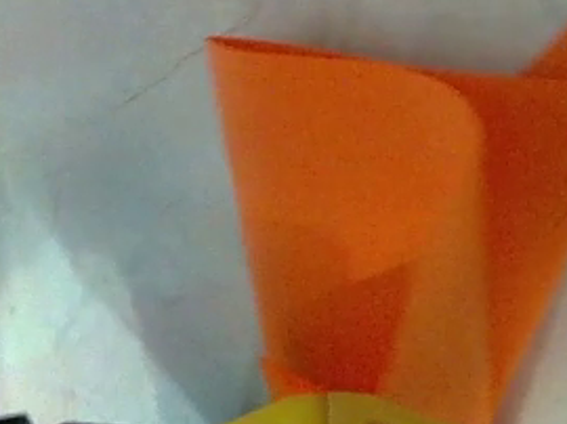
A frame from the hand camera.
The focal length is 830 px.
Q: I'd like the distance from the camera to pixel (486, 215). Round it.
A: 12 cm.
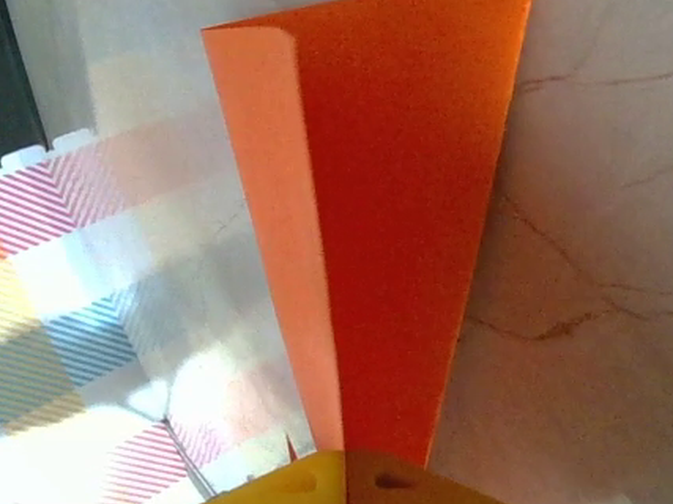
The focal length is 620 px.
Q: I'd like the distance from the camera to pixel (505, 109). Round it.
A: 7 cm.
